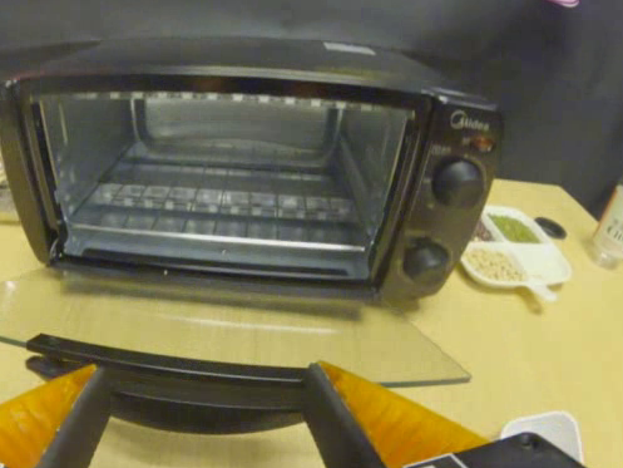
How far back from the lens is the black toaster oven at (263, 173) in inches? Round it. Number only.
17
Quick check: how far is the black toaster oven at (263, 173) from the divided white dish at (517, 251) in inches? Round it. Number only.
13
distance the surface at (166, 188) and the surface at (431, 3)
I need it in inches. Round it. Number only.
22
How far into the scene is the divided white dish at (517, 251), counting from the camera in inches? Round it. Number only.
17
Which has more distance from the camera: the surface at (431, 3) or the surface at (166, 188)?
surface at (431, 3)
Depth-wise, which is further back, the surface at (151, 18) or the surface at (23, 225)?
surface at (151, 18)
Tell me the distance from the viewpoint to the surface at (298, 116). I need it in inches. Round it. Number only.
19
